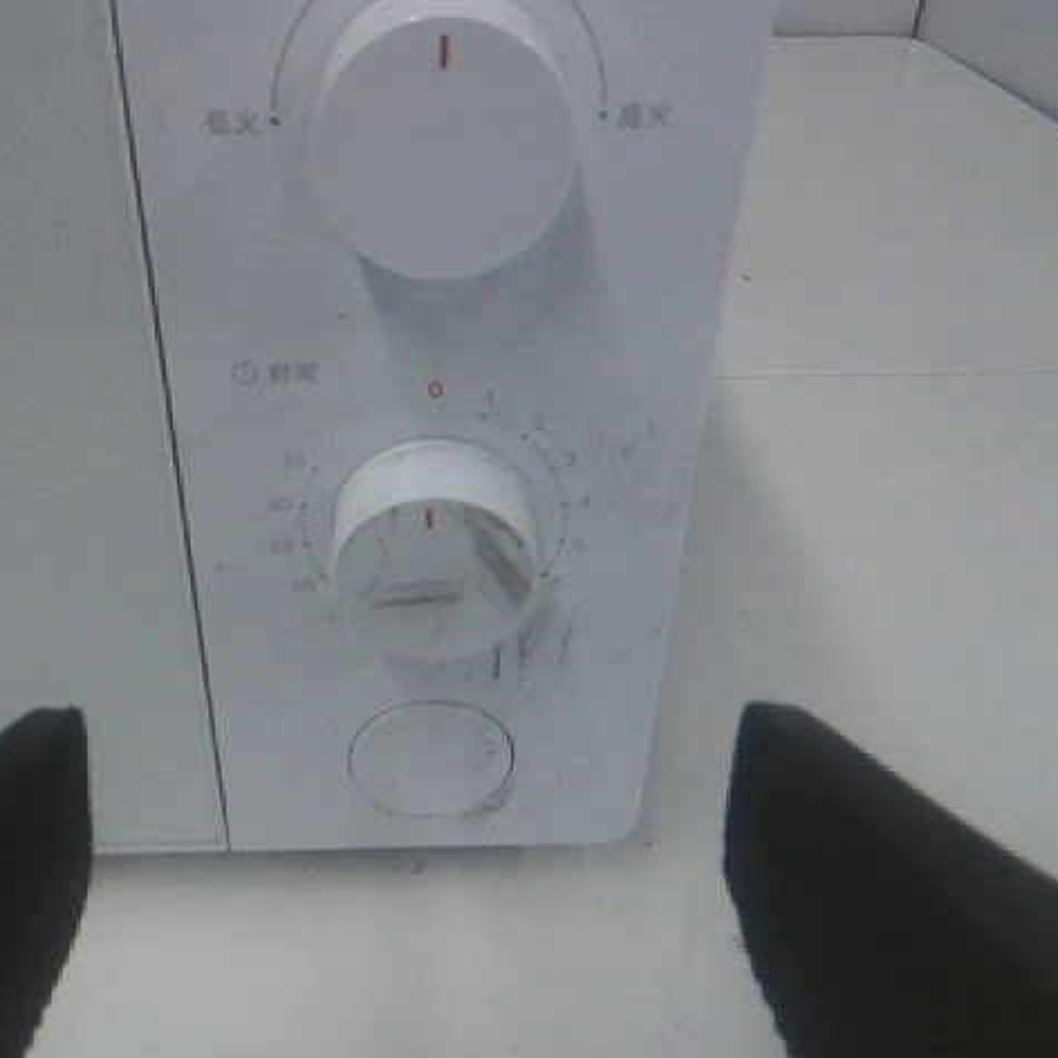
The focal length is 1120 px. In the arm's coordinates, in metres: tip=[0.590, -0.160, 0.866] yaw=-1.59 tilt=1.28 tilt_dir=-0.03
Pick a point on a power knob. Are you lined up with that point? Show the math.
Power knob: at (444, 135)
Going straight down, the gripper lands: below the picture
Offset right in the picture ≈ 0.003 m
Offset up in the picture ≈ 0.073 m
Picture right, in the arm's axes = (cos(yaw), sin(yaw)) = (cos(-1.59), sin(-1.59)) = (-0.019, -1.000)
Picture up, in the arm's axes = (-sin(yaw), cos(yaw)) = (1.000, -0.019)
Move = offset right × picture right + offset up × picture up = 0.003 × (-0.019, -1.000) + 0.073 × (1.000, -0.019) = (0.073, -0.004) m
Target = tip + move = (0.590, -0.160) + (0.073, -0.004) = (0.663, -0.164) m
Distance to move = √(0.073² + (-0.004)²) = 0.073 m
Lined up (within 0.02 m)? 0.073 ≥ 0.02, so no
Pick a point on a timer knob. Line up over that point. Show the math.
Timer knob: at (433, 532)
Going straight down, the gripper lands: below the picture
Offset right in the picture ≈ 0.006 m
Offset up in the picture ≈ 0.069 m
Picture right, in the arm's axes = (cos(yaw), sin(yaw)) = (cos(-1.59), sin(-1.59)) = (-0.019, -1.000)
Picture up, in the arm's axes = (-sin(yaw), cos(yaw)) = (1.000, -0.019)
Move = offset right × picture right + offset up × picture up = 0.006 × (-0.019, -1.000) + 0.069 × (1.000, -0.019) = (0.069, -0.007) m
Target = tip + move = (0.590, -0.160) + (0.069, -0.007) = (0.659, -0.167) m
Distance to move = √(0.069² + (-0.007)²) = 0.069 m
Lined up already (within 0.02 m)? 0.069 ≥ 0.02, so no
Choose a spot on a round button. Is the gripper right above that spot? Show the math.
Round button: at (427, 760)
Going straight down, the gripper lands: below the picture
Offset right in the picture ≈ 0.009 m
Offset up in the picture ≈ 0.081 m
Picture right, in the arm's axes = (cos(yaw), sin(yaw)) = (cos(-1.59), sin(-1.59)) = (-0.019, -1.000)
Picture up, in the arm's axes = (-sin(yaw), cos(yaw)) = (1.000, -0.019)
Move = offset right × picture right + offset up × picture up = 0.009 × (-0.019, -1.000) + 0.081 × (1.000, -0.019) = (0.081, -0.011) m
Target = tip + move = (0.590, -0.160) + (0.081, -0.011) = (0.671, -0.171) m
Distance to move = √(0.081² + (-0.011)²) = 0.082 m
Lined up (within 0.02 m)? 0.082 ≥ 0.02, so no
